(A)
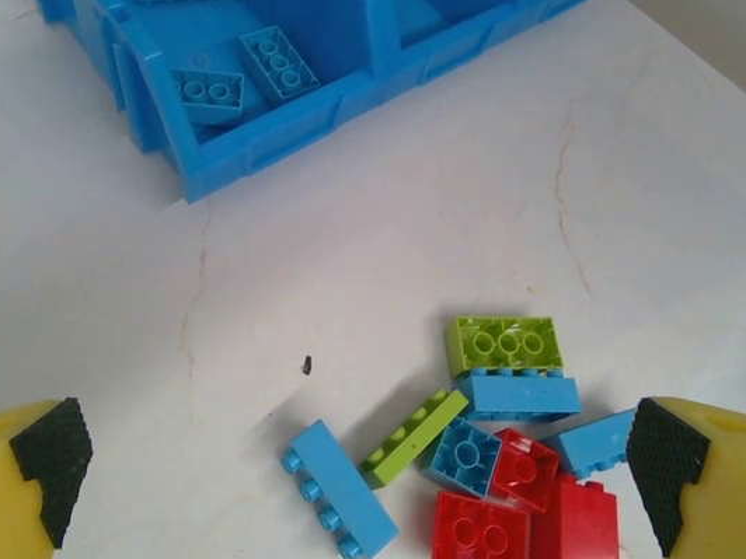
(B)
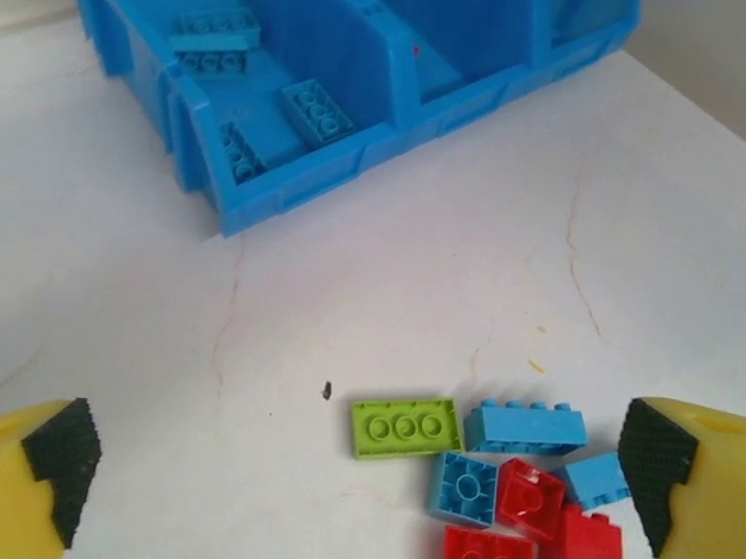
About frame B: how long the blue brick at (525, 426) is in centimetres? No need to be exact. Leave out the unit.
7

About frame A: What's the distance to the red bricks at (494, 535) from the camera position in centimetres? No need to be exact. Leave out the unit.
27

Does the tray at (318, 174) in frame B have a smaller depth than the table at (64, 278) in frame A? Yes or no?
No

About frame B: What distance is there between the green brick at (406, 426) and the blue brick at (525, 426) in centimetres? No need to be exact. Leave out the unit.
7

